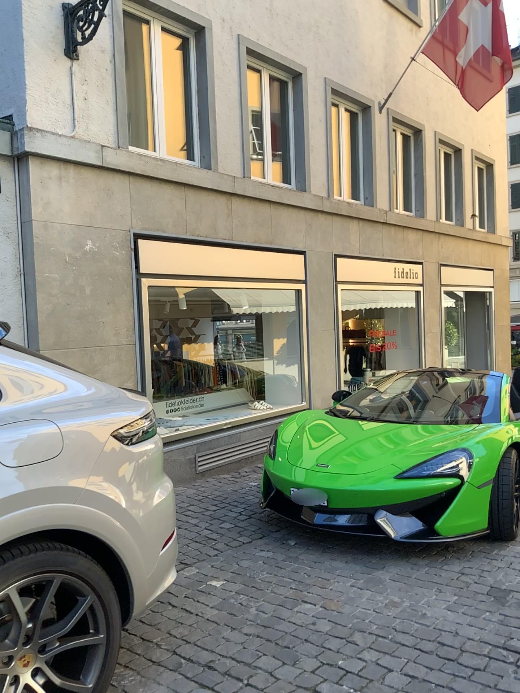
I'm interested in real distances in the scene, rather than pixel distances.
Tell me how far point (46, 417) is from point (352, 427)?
291 centimetres

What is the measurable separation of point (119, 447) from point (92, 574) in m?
0.48

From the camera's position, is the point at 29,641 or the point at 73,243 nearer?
the point at 29,641

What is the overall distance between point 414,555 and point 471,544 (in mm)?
402

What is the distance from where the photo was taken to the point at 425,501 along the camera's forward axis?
375 cm

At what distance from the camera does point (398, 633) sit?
105 inches

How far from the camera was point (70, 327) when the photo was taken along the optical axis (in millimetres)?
4703

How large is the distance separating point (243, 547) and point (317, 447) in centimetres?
88

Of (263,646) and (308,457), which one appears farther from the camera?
(308,457)

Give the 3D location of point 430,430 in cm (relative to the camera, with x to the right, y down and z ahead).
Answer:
(126, 67, 425)

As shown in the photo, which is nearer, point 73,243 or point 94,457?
point 94,457

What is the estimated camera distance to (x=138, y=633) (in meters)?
2.74

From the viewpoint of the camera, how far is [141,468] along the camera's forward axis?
2361 millimetres

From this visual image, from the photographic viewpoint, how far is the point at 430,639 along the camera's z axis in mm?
2613

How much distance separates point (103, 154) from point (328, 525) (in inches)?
135

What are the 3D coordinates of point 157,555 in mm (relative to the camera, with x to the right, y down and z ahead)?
(-430, 912, 2439)

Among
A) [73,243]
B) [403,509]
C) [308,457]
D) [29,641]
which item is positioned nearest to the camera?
[29,641]

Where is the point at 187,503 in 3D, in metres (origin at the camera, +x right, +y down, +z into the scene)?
(-0.60, 1.38, 4.86)

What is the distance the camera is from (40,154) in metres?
4.47

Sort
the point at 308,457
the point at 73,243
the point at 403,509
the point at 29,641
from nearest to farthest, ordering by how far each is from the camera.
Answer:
the point at 29,641 < the point at 403,509 < the point at 308,457 < the point at 73,243

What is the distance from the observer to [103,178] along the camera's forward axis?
4.82 meters

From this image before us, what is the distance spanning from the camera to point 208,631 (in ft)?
9.06

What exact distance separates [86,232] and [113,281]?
1.51 feet
